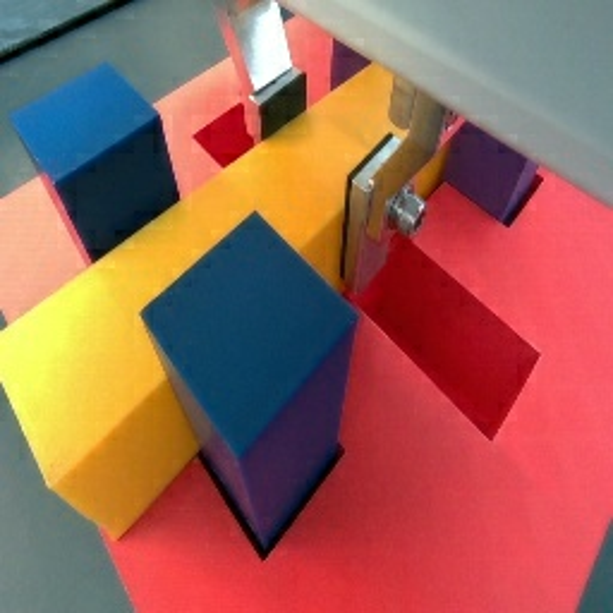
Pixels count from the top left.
Could you estimate how far the spot at (266, 573) is from the camera, in cm? No need to be exact. 10 cm.
Estimate depth: the spot at (266, 46). Measure in cm. No need to be exact. 12 cm.
Straight-line distance, the spot at (108, 190) to the spot at (266, 46), in cm? No need to be exact. 6 cm.
Range to the spot at (39, 413), in cm? No need to be exact. 8 cm.
What depth would a depth sensor at the camera report for the spot at (108, 190), in cm? No need to be exact. 10 cm.
From this vantage point, how far off is the spot at (247, 381), in cm? No need to be exact. 6 cm.
